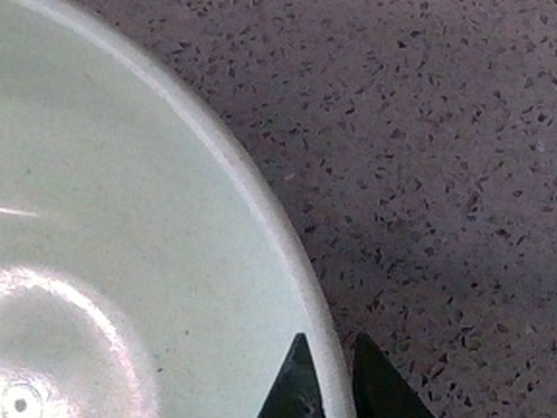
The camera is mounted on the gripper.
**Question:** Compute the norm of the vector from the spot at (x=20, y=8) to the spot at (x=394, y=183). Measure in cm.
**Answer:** 12.1

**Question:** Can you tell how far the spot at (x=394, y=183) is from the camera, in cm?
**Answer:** 19.0

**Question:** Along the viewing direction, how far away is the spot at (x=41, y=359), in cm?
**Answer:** 14.7

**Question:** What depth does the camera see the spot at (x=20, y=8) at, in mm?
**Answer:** 85

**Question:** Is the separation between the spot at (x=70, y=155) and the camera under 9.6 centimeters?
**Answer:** No.

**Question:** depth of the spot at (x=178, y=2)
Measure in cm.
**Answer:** 20.9

